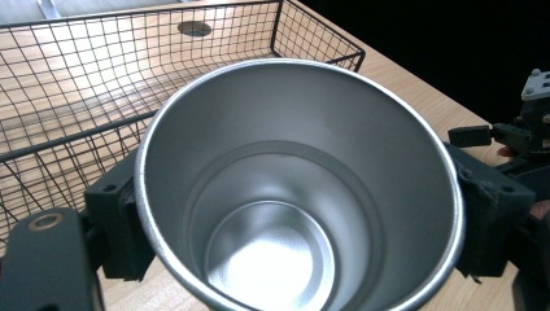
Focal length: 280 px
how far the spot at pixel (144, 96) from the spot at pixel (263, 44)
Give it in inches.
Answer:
7.8 in
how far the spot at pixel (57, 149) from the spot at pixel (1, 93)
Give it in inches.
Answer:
4.0 in
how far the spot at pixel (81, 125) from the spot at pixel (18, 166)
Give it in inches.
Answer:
2.3 in
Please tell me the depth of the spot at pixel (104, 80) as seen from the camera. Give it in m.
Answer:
0.316 m
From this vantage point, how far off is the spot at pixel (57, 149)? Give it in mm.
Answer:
245 mm
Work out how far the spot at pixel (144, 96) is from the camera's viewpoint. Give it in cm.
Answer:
31.0 cm
